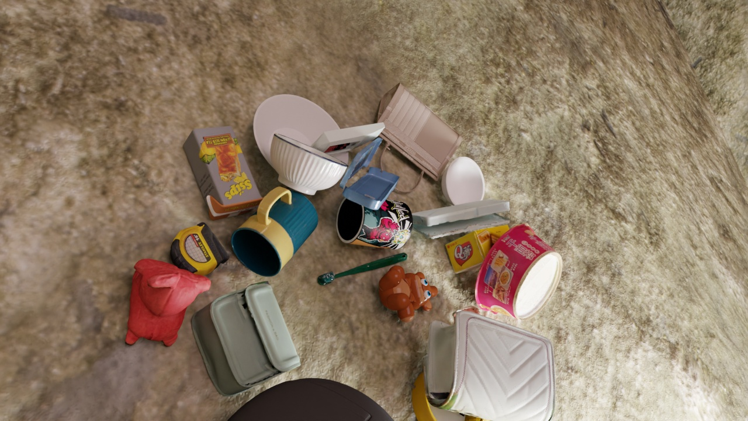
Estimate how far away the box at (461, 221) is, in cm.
100.9
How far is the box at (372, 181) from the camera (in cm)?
88.2
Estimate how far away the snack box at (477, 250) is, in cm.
101.6
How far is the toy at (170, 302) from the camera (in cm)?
61.6
